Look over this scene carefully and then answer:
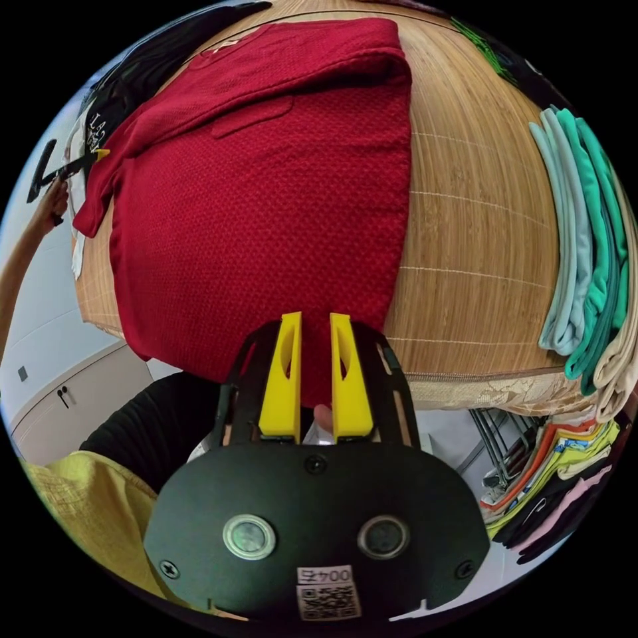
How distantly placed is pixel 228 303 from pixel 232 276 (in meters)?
0.031

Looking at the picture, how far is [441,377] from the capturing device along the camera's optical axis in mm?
169

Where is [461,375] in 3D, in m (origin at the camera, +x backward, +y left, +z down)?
(-0.162, -0.154, 0.055)

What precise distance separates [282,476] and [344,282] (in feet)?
0.466

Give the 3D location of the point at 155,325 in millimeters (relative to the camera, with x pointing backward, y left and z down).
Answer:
(-246, 286, 2)

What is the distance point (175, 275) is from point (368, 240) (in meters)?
0.241

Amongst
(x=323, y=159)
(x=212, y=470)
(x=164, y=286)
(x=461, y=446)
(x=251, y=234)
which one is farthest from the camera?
(x=461, y=446)

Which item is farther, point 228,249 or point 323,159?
point 228,249

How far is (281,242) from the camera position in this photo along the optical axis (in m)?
0.159

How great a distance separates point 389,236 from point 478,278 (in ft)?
0.314

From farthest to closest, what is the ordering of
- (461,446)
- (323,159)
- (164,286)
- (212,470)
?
(461,446)
(164,286)
(323,159)
(212,470)

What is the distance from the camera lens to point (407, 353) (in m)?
0.170

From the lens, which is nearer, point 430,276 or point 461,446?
point 430,276

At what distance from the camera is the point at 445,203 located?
120 mm

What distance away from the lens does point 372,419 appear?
0.208 feet

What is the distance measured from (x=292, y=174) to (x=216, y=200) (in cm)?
9.1

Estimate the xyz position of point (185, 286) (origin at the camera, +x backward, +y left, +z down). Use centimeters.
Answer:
(-20.2, 17.6, -4.9)

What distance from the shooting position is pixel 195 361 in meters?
0.240

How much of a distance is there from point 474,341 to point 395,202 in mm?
152

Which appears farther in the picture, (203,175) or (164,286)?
(164,286)

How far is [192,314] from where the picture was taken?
212 mm

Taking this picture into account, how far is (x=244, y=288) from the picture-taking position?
18.1 centimetres

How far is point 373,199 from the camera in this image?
0.415ft
